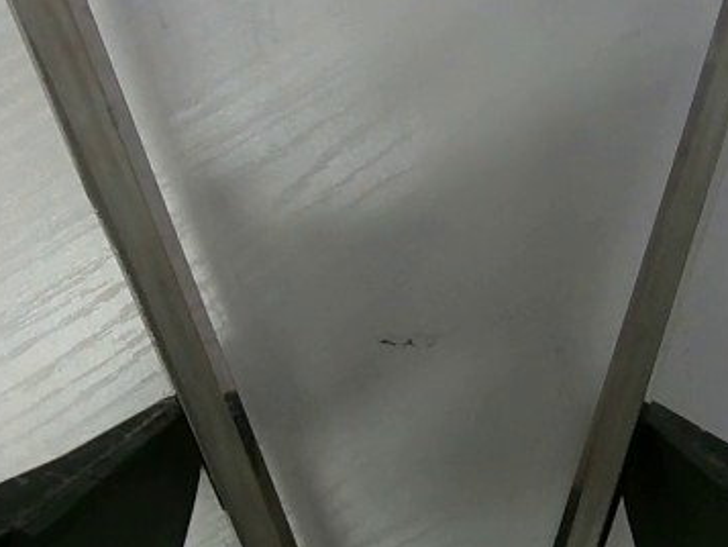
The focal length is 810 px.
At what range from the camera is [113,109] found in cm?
14.5

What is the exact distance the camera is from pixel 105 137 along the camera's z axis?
0.146 metres

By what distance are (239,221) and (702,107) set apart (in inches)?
3.32

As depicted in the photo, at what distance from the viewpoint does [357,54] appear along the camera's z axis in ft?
0.463

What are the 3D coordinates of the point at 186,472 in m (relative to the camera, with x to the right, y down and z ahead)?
(-0.032, 0.036, 0.144)

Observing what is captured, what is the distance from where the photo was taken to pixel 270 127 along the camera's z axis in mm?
144

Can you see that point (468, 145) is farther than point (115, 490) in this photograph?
Yes

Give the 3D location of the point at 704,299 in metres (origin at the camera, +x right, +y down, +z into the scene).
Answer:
(0.062, 0.005, 0.143)

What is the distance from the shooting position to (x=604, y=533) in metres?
0.152

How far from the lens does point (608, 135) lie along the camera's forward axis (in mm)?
140

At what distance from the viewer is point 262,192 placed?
0.146m

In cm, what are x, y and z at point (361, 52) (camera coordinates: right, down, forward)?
(0.0, -3.8, 14.1)

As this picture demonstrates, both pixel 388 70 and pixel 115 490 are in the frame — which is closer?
pixel 115 490

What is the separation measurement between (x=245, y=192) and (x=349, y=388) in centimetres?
4.1

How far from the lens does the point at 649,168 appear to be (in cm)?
14.1

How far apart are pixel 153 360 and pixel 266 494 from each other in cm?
3.4

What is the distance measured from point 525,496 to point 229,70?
3.77 inches

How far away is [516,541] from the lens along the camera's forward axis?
15.4 cm

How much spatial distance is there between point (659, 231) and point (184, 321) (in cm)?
8.8

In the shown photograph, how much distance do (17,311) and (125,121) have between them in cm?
4.2

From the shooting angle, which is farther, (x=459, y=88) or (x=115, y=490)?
(x=459, y=88)
